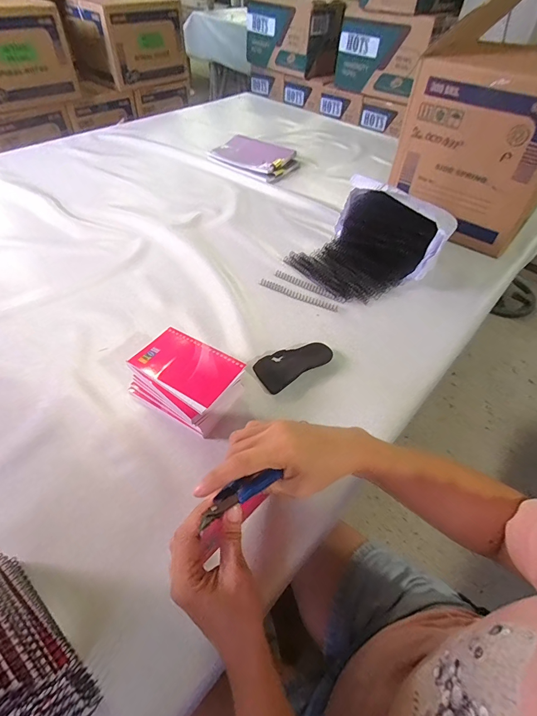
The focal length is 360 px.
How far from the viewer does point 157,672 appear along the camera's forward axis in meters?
0.308

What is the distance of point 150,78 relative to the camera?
158.7cm

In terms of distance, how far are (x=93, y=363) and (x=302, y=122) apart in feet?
3.781

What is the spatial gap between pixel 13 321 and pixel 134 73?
1.497 metres

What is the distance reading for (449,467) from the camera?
34.6cm

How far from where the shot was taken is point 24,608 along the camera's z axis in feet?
0.951

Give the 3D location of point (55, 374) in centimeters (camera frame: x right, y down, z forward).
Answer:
(-30.3, 2.4, 51.5)

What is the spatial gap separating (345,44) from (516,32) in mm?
720

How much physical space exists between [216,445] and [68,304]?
1.258 ft

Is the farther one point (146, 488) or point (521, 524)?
point (146, 488)

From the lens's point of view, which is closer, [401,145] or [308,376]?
[308,376]

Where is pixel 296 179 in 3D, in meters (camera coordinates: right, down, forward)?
(0.072, -0.457, 0.921)

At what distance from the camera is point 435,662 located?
30.0 cm

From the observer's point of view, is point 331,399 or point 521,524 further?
point 331,399

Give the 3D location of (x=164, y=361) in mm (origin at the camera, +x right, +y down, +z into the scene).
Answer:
(-132, 5, 458)

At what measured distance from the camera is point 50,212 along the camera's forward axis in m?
0.796

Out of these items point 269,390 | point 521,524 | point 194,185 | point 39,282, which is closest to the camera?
point 521,524

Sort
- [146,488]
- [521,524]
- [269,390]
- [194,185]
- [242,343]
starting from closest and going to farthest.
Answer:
[521,524] → [146,488] → [269,390] → [242,343] → [194,185]

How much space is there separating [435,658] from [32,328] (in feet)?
2.161

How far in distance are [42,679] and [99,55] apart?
193.7 centimetres

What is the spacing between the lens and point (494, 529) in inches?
13.04

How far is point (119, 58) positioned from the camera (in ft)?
4.813

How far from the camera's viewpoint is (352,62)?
1562 millimetres
